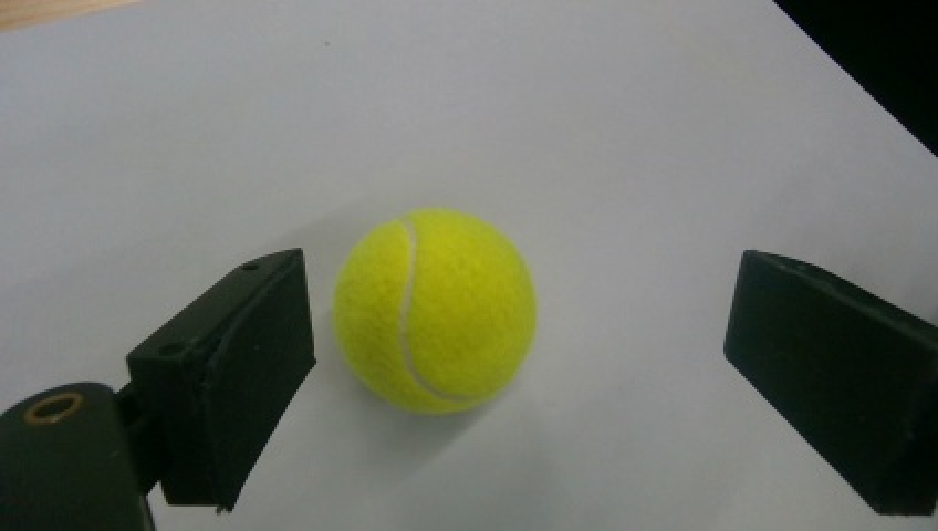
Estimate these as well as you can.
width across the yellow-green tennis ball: 6.0 centimetres
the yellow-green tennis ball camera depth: 13.1 centimetres
